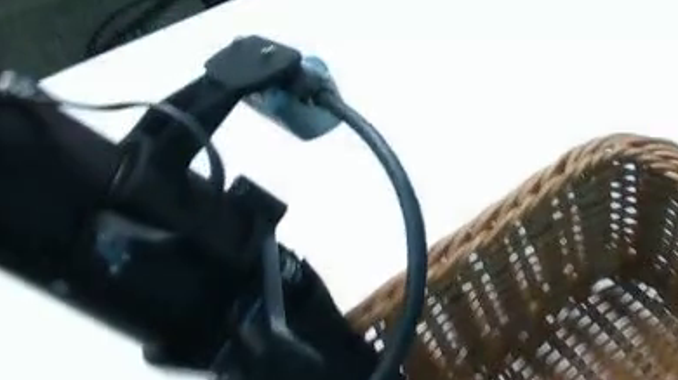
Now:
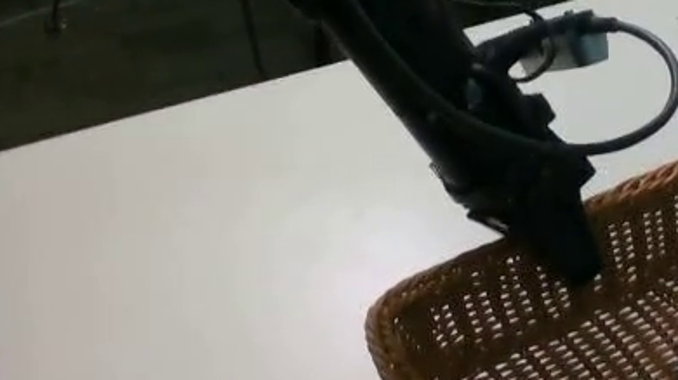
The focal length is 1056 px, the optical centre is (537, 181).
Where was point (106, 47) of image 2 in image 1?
out of view
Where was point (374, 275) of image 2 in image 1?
hidden
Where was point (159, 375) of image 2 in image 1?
out of view
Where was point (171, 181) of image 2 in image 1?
out of view
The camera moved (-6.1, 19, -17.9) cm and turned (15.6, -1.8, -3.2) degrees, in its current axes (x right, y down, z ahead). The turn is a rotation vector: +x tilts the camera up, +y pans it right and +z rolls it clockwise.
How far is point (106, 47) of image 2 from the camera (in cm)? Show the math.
In image 1: out of view, so can't triangulate
Depth ≈ 237.7 cm
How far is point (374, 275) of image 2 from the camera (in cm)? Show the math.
In image 1: hidden, so can't triangulate
Depth ≈ 73.5 cm
